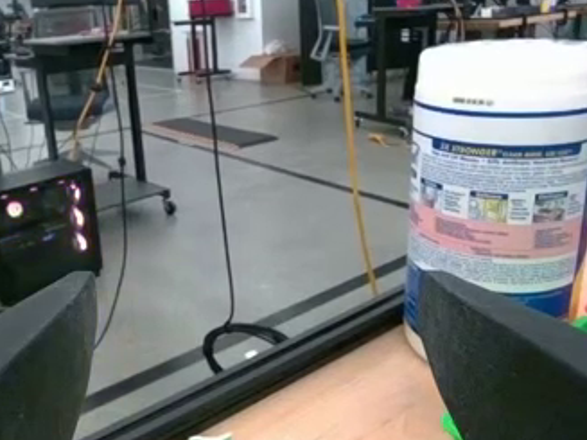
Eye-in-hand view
> What is the distance between the camera and the spot at (516,374), in feet?
about 0.3 feet
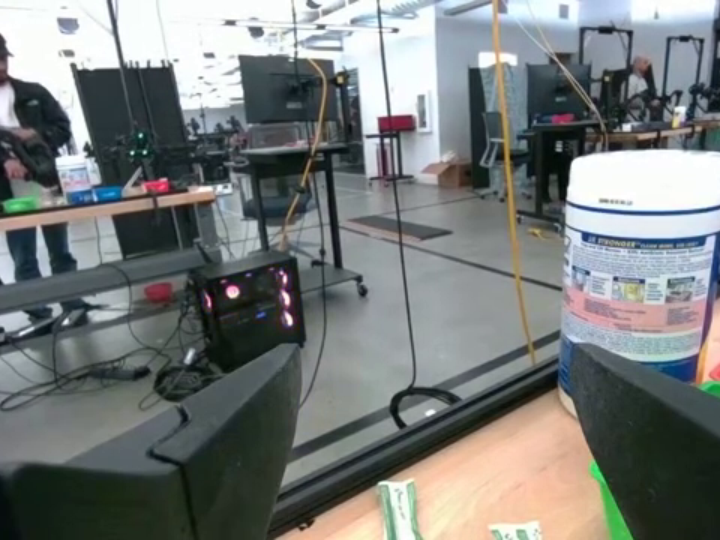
> What is the distance between the camera and the spot at (287,324), in feet?
about 6.8 feet
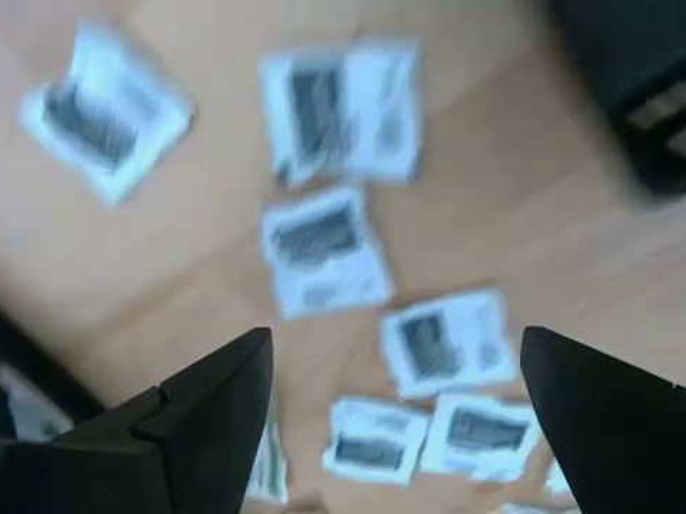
> What is the distance between the camera and the spot at (439,393), in feet?
about 0.7 feet
